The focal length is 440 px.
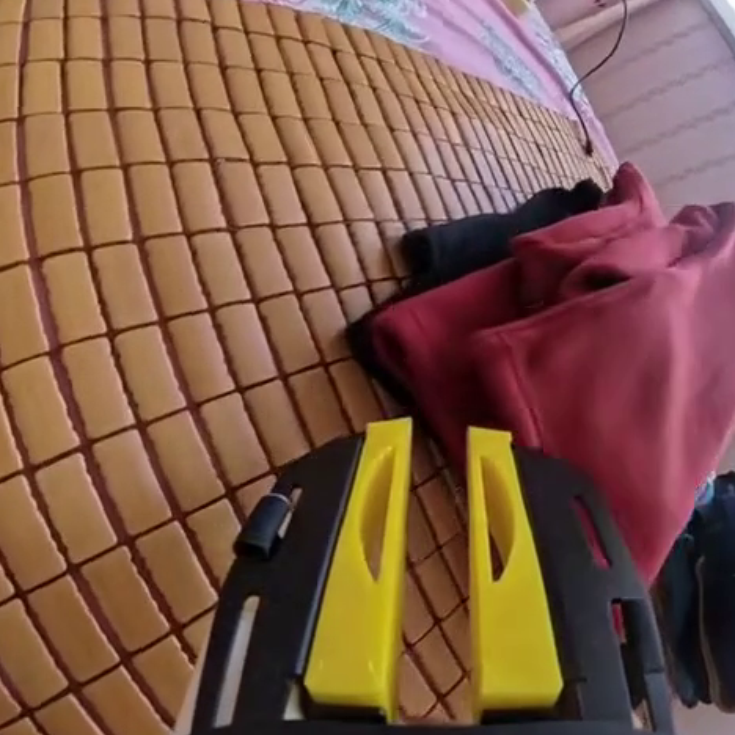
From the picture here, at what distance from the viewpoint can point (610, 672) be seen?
0.166 ft

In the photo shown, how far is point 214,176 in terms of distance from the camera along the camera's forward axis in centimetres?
26.4

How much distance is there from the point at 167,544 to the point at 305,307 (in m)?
0.16

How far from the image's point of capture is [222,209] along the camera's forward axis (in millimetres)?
262

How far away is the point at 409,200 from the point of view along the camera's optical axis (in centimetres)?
36.0

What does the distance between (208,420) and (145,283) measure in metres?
0.08

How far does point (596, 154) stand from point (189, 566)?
85.6cm

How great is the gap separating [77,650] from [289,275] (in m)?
0.24

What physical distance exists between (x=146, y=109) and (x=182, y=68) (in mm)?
50

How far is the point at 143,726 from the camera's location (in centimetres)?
16.0

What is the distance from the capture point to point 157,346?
22.3cm

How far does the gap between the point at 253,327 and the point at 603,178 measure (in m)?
0.71

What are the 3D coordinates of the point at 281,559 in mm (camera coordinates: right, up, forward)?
(-17, -36, 79)

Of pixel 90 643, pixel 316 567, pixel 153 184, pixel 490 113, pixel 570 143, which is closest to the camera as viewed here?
pixel 316 567

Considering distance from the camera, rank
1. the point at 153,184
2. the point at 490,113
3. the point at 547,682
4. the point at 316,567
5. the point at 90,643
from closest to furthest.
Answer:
the point at 547,682, the point at 316,567, the point at 90,643, the point at 153,184, the point at 490,113

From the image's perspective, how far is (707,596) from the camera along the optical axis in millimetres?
364

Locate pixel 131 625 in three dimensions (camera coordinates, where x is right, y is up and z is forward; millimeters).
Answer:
(-120, -118, 176)

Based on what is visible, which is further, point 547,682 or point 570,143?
point 570,143

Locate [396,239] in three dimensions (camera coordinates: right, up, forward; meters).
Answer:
(0.021, 0.100, 0.340)

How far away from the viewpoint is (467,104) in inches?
18.22

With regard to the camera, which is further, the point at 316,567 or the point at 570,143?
the point at 570,143

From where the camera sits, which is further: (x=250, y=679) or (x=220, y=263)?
(x=220, y=263)

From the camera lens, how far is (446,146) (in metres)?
0.41
